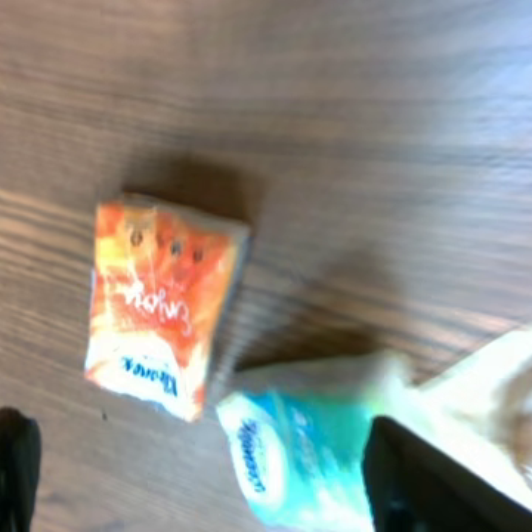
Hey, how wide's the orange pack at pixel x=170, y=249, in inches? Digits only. 1.9
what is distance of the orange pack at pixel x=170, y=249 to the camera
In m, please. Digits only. 0.164
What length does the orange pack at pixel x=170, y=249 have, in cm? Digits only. 7.6
